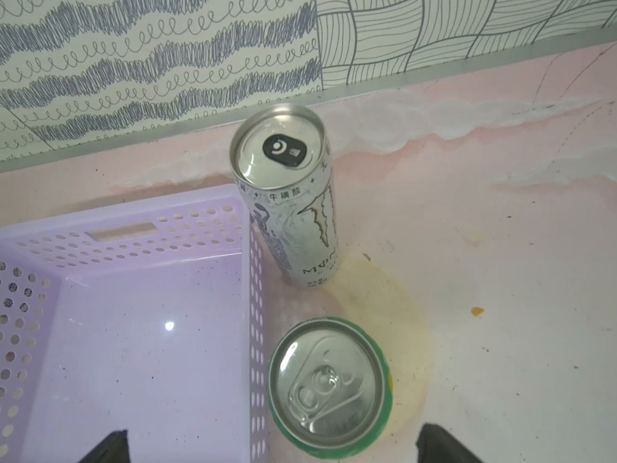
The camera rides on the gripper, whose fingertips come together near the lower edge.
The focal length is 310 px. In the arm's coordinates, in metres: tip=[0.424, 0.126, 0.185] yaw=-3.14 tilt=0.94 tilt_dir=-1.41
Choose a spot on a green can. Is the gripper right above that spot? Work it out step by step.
Green can: at (329, 386)
Where the gripper would land: (298, 441)
Gap right in the picture ≈ 0.015 m
Gap up in the picture ≈ 0.022 m
Picture right, in the arm's axes = (cos(yaw), sin(yaw)) = (cos(-3.14), sin(-3.14)) = (-1.000, -0.002)
Picture up, in the arm's axes = (-sin(yaw), cos(yaw)) = (0.002, -1.000)
Move = gap right × picture right + gap up × picture up = 0.015 × (-1.000, -0.002) + 0.022 × (0.002, -1.000) = (-0.015, -0.022) m
New position = tip + move = (0.424, 0.126) + (-0.015, -0.022) = (0.409, 0.104) m
Distance to move = √((-0.015)² + (-0.022)²) = 0.027 m
Lined up (within 0.02 m)? 0.027 ≥ 0.02, so no
